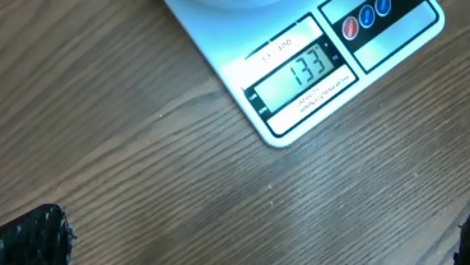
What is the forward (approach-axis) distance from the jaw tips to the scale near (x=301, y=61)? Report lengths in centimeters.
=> about 18.0 centimeters
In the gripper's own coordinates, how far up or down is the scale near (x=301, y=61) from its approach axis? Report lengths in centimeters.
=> 3.5 centimeters down
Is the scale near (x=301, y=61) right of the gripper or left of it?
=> right
